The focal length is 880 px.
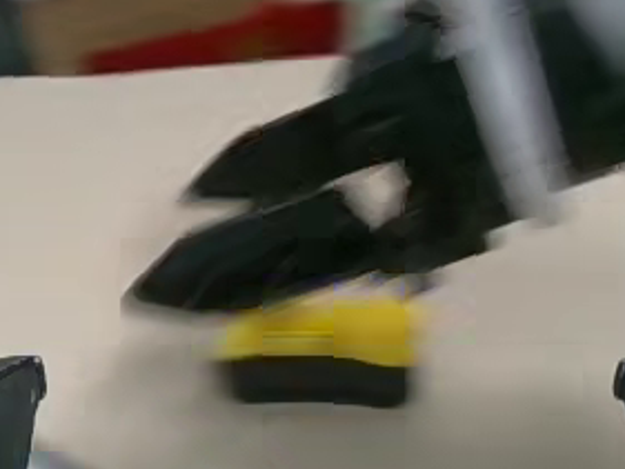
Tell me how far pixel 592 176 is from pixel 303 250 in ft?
0.259

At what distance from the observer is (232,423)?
308 millimetres

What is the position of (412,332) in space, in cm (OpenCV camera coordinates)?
(3.4, 3.4, 30.4)

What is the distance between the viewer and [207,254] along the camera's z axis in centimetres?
25.1

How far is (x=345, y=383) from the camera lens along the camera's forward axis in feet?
0.993

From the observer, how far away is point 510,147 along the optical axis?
22.0 centimetres

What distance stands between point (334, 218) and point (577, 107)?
0.230 ft

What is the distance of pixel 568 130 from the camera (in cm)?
22.4

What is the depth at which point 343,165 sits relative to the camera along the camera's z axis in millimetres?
261

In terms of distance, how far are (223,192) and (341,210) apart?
5.2 cm

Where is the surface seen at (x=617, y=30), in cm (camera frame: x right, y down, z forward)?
(7.2, -4.8, 21.7)

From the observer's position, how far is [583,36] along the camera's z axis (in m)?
0.219

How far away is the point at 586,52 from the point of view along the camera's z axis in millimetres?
219

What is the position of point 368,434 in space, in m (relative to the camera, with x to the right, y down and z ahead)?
(0.019, 0.070, 0.301)

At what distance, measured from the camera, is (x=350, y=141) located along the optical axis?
0.253m
